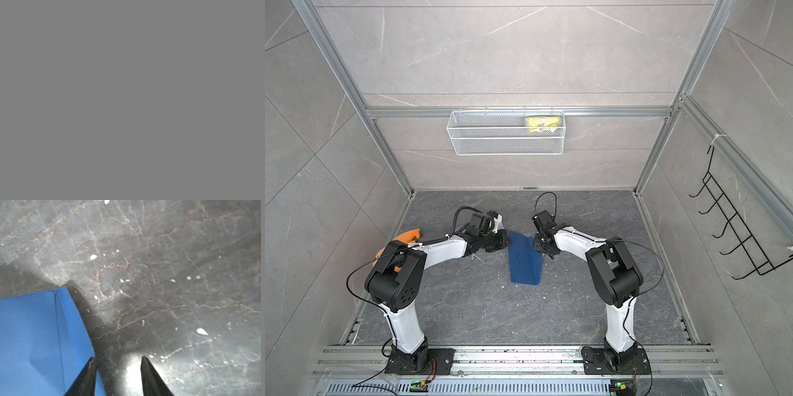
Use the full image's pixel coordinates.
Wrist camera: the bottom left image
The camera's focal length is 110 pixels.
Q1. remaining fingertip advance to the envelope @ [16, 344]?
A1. 0.7 cm.

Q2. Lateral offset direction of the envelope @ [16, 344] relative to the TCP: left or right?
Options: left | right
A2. left

